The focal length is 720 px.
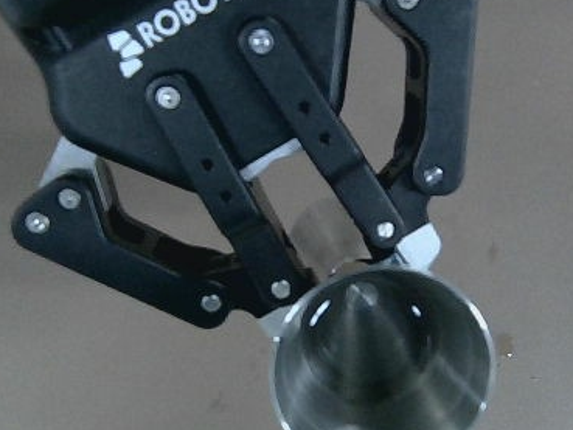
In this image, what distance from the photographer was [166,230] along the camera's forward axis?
384 millimetres

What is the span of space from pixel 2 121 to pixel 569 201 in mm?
307

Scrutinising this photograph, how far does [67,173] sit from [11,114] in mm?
229

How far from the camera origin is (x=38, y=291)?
1.237 feet

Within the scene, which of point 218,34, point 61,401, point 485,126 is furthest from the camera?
point 485,126

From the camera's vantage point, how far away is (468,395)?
150 mm

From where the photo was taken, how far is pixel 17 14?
0.153 metres

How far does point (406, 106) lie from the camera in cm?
19.1

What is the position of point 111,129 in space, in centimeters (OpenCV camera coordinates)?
(-4.0, -1.9, 16.9)

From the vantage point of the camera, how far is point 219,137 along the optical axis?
0.170 meters

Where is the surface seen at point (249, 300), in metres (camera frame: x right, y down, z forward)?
(-0.010, 0.022, 0.186)

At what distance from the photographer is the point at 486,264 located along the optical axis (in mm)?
390

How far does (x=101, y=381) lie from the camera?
0.374 m

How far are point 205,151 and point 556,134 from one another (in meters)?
0.288

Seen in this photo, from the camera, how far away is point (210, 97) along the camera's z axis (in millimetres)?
169

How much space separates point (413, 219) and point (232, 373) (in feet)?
0.714

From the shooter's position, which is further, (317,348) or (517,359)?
(517,359)

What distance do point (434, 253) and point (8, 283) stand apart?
0.261 m

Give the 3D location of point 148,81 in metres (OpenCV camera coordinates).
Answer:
(-0.031, -0.030, 0.167)

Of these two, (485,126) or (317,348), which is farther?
(485,126)

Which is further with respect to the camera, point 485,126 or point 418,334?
point 485,126

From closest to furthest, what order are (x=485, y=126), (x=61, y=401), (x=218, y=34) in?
1. (x=218, y=34)
2. (x=61, y=401)
3. (x=485, y=126)

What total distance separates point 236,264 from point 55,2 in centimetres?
7.5
